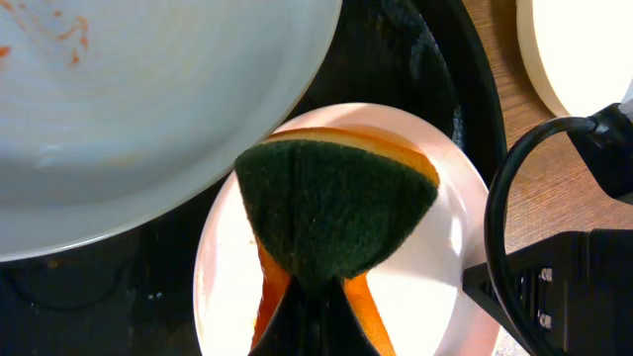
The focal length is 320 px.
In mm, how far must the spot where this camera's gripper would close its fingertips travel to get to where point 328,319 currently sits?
29

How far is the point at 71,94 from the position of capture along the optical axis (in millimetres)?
147

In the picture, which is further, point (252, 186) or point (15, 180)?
point (15, 180)

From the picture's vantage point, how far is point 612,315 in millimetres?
113

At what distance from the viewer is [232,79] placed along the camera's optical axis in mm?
168

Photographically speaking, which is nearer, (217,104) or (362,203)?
(362,203)

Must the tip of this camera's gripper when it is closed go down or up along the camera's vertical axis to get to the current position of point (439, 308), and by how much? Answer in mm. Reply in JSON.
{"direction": "down", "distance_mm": 52}

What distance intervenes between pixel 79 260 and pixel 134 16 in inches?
4.72

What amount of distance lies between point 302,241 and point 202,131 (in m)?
0.109

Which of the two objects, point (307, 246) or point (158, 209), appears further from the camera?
point (158, 209)

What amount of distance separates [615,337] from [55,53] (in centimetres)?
25.1

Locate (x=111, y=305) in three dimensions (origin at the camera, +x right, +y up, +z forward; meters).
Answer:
(-0.100, -0.061, 0.154)

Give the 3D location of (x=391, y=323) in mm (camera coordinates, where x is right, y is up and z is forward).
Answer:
(47, -91, 202)

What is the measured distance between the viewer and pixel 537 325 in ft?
0.505

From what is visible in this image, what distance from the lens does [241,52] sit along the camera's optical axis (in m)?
0.168

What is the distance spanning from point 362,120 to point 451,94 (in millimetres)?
92

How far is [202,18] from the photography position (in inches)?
6.40

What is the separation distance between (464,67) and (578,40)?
0.472 feet

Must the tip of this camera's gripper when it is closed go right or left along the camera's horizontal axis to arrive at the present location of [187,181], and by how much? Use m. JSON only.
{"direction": "left", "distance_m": 0.065}

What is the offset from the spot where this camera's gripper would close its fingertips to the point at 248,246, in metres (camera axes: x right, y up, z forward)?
(-0.034, -0.001, 0.070)

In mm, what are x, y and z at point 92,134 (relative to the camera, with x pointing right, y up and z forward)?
(-106, 21, 150)

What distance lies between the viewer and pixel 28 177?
0.141 m

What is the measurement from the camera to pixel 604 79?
290 mm

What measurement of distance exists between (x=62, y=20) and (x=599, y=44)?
0.402 m

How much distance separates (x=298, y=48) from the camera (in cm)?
17.4
